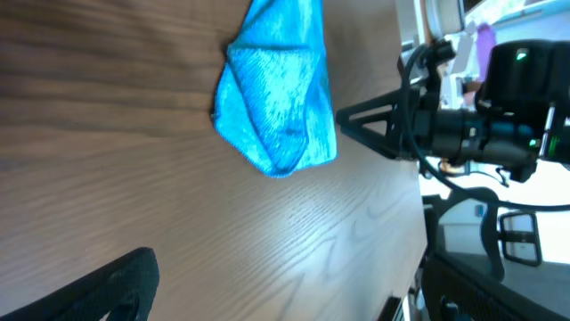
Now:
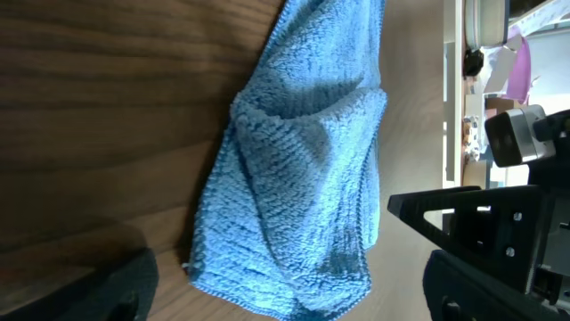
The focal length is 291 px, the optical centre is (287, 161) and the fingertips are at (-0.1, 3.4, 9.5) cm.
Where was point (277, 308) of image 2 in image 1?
[261, 163]
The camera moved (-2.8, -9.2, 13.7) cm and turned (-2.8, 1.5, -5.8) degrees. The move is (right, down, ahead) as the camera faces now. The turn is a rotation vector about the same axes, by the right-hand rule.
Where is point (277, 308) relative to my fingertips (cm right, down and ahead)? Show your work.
Match in image 1: (261, 163)
Lens distortion: small
With the camera's turn undone = (261, 163) rotated by (2.8, -1.5, 5.8) degrees = (254, 146)
Shift in y = 146 - 308 = -162 px
Pixels from centre = 146 - 161 = -15 px
Depth = (focal length × move down - pixels from centre × move ahead) / shift = (291 × (-9.2) - (-15) × 13.7) / (-162) = (-2677.2 - (-205.5)) / (-162) = -2471.7 / (-162) = 15.3 cm
Right of the camera = (x - centre x) × depth / focal length = (277 - 287) × 15.3 / 291 = -0.5 cm
Down from the camera = (y - centre y) × depth / focal length = (308 - 161) × 15.3 / 291 = 7.7 cm
Offset = (right, down, depth) - fingertips = (-0.5, 7.7, 15.3) - (-0.1, 3.4, 9.5) = (-0.4, 4.3, 5.8) cm
Between the fingers? no
